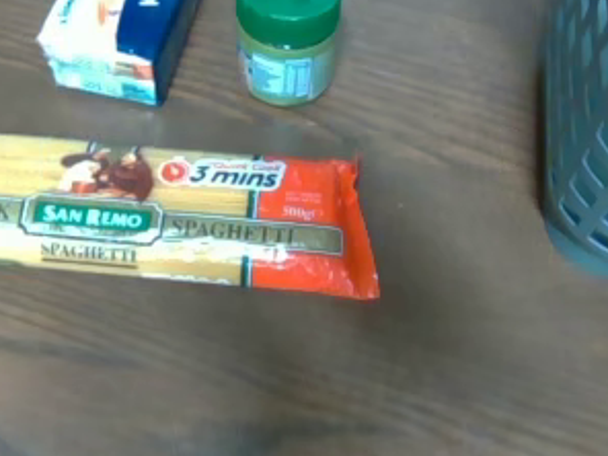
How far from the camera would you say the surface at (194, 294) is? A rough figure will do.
Approx. 39 cm
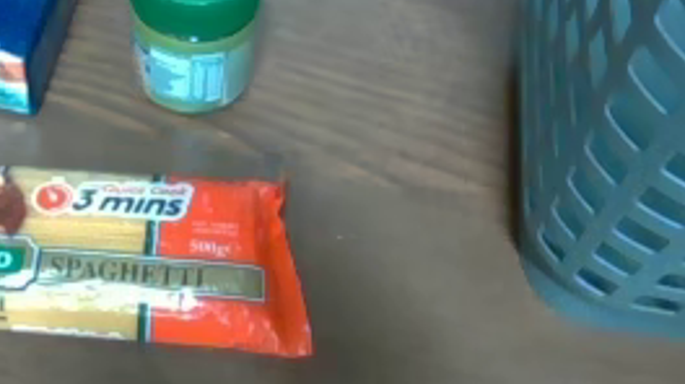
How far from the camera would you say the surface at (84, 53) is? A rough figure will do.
Approx. 48 cm
